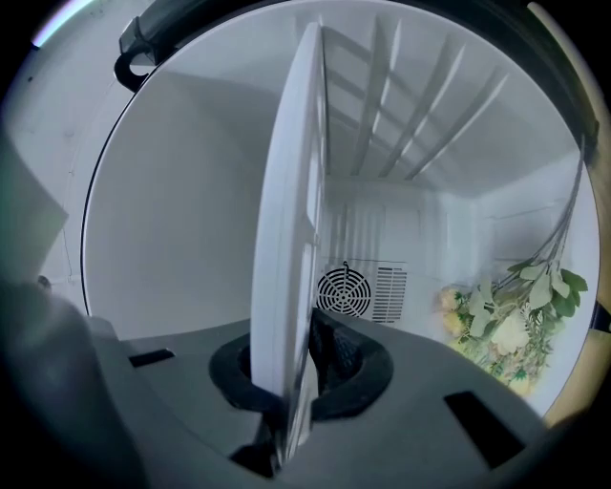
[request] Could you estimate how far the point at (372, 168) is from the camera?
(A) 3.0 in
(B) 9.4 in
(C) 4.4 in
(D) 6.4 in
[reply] (D)
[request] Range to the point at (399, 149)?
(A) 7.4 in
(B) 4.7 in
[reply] (B)
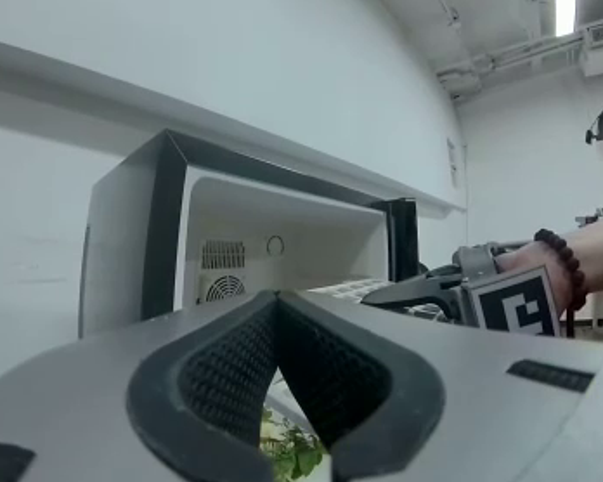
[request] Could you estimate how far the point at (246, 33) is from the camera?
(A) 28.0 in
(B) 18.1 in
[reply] (A)
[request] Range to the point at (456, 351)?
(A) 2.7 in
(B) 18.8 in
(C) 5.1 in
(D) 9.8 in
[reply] (A)
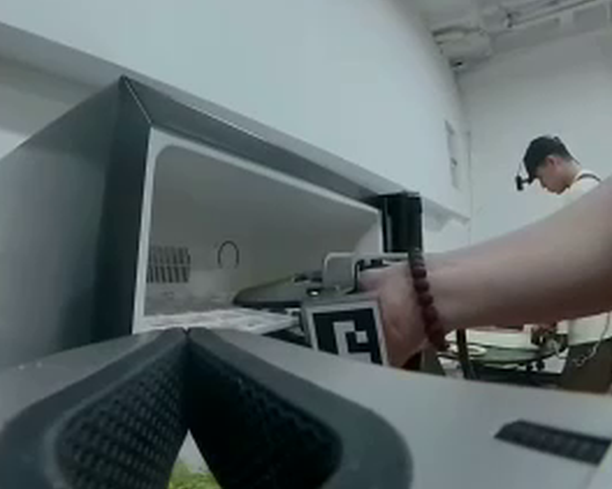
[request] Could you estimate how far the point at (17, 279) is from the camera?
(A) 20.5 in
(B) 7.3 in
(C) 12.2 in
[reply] (B)
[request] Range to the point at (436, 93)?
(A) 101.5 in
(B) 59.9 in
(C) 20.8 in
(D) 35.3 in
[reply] (A)
